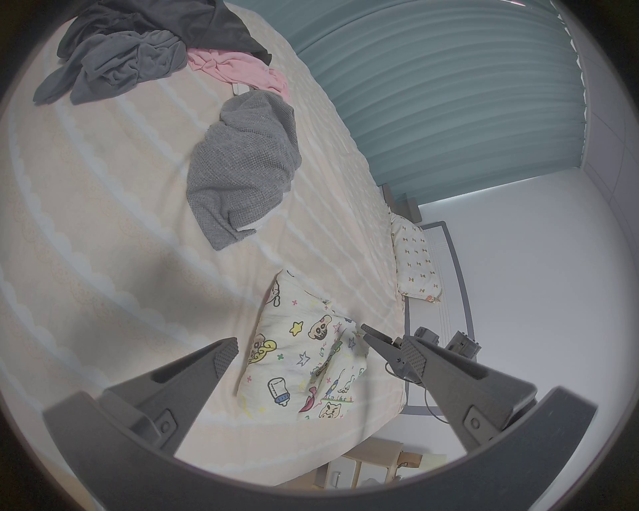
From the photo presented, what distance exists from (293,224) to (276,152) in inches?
5.76

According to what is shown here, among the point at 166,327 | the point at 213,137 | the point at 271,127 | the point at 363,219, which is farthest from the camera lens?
the point at 363,219

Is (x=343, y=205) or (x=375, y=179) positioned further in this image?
(x=375, y=179)

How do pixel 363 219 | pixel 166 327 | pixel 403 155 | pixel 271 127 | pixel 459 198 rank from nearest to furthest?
pixel 166 327, pixel 271 127, pixel 363 219, pixel 403 155, pixel 459 198

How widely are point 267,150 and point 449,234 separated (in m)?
1.643

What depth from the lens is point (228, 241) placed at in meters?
0.200

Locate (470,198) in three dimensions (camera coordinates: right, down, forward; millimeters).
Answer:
(1491, -555, 1298)

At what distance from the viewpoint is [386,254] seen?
0.909m

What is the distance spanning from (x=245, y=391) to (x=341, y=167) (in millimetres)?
715

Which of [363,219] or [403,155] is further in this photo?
[403,155]

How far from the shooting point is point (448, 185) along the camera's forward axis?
1364mm

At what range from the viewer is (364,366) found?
30.8 centimetres

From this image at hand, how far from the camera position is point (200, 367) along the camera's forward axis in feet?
0.178

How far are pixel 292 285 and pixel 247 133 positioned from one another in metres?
0.208

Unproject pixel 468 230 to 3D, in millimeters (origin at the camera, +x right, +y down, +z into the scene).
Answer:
(1287, -218, 1187)

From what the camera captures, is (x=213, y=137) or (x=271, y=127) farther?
(x=271, y=127)

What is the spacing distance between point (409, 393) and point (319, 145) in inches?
53.48

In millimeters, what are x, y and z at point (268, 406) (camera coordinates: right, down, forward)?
(-54, 161, 143)

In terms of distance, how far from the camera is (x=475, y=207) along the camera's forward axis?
1230 millimetres

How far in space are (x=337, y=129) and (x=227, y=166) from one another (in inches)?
31.90

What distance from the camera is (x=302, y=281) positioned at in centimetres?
30.2

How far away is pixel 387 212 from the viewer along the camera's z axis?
1233 mm

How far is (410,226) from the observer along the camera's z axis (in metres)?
1.272
